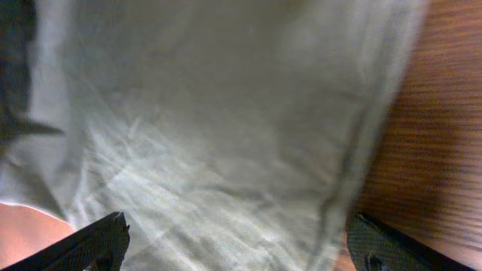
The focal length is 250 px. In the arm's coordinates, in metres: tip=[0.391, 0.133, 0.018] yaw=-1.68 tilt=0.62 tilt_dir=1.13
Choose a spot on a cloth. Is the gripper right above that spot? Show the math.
Cloth: pixel (216, 98)
Going straight down, the gripper lands at: (273, 194)
Error right in the picture: about -0.035 m
Error up in the picture: about 0.044 m
Picture right, in the arm's axes = (cos(yaw), sin(yaw)) = (cos(-1.68), sin(-1.68)) = (-0.109, -0.994)
Picture up, in the arm's axes = (-sin(yaw), cos(yaw)) = (0.994, -0.109)
Move = error right * picture right + error up * picture up = -0.035 * (-0.109, -0.994) + 0.044 * (0.994, -0.109) = (0.048, 0.030) m
Target = tip + move = (0.391, 0.133) + (0.048, 0.030) = (0.439, 0.163) m
Distance to move = sqrt(0.048^2 + 0.030^2) = 0.057 m
Lined up (within 0.02 m)? 0.057 >= 0.02, so no
